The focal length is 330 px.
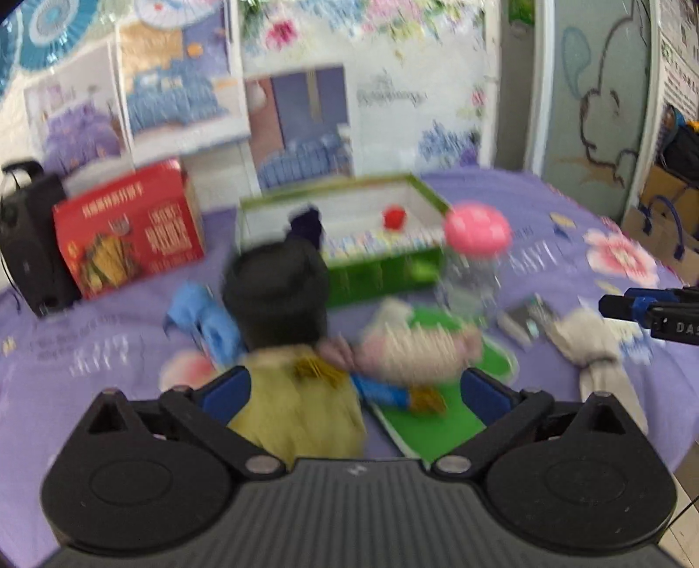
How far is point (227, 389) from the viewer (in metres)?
0.11

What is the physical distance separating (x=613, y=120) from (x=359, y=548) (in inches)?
49.70

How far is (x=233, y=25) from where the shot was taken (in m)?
0.36

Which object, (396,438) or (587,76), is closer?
(396,438)

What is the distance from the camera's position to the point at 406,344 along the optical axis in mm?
253

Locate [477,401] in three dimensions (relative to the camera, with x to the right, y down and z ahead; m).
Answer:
(0.046, 0.044, 0.116)

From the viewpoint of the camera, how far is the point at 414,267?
0.36m

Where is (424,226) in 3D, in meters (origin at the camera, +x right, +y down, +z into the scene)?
(0.101, -0.098, 0.499)

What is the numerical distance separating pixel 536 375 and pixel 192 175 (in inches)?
23.05

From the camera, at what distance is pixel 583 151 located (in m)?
0.76

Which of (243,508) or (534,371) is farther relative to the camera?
(534,371)

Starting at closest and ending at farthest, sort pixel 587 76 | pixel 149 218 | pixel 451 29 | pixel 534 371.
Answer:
pixel 534 371, pixel 149 218, pixel 451 29, pixel 587 76

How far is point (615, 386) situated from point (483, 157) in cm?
59.4

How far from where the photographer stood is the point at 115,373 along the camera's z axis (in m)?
0.29

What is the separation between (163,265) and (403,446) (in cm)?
42.1

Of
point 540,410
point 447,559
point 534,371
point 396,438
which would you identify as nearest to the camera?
point 447,559

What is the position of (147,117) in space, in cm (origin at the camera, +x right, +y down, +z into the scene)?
(-34.1, -27.5, 38.7)

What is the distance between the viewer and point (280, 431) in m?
0.15

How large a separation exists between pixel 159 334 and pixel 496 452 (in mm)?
386

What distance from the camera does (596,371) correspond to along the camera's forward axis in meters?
0.24

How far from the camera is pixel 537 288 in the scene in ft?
1.27

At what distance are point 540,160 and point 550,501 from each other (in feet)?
2.85

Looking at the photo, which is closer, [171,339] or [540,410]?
[540,410]
